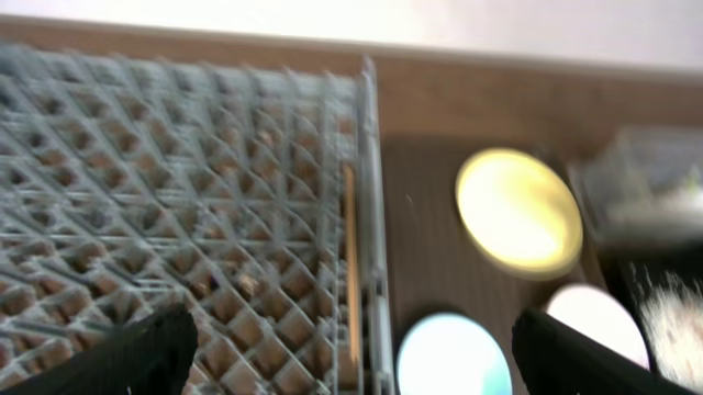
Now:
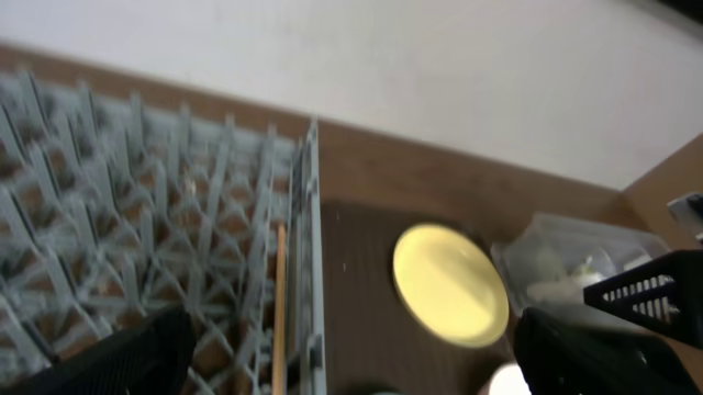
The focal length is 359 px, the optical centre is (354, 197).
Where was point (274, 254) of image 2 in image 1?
[343, 194]
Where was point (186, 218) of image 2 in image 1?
[264, 167]
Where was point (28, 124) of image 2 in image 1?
[132, 101]
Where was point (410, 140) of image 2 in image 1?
[479, 57]
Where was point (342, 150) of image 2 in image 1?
[404, 80]
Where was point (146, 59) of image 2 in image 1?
[209, 17]
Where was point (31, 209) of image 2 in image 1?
[148, 174]
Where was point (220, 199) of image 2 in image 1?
[290, 147]
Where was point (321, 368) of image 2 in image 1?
[383, 295]
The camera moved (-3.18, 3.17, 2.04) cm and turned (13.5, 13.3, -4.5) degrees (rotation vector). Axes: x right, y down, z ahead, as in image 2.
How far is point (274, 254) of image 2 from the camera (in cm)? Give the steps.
In image 1: (343, 194)
Lens distortion: small
Corrected for the turn = (343, 194) rotated by (-13.5, -13.3, 4.5) degrees = (252, 277)
Shift in y = 277 - 254 = 23 px
Pixels from centre = 277 - 197 = 80 px
Depth = (focal length * move down - pixels from centre * move ahead) / shift = (359 * 3.17 - 80 * 2.04) / 23 = (1138.03 - 163.2) / 23 = 974.83 / 23 = 42.4 cm
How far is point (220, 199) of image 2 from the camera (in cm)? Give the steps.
In image 1: (290, 147)
Lens distortion: small
Corrected for the turn = (290, 147) rotated by (-13.5, -13.3, 4.5) degrees = (200, 223)
Shift in y = 223 - 199 = 24 px
Pixels from centre = 223 - 197 = 26 px
Depth = (focal length * move down - pixels from centre * move ahead) / shift = (359 * 3.17 - 26 * 2.04) / 24 = (1138.03 - 53.04) / 24 = 1084.99 / 24 = 45.2 cm
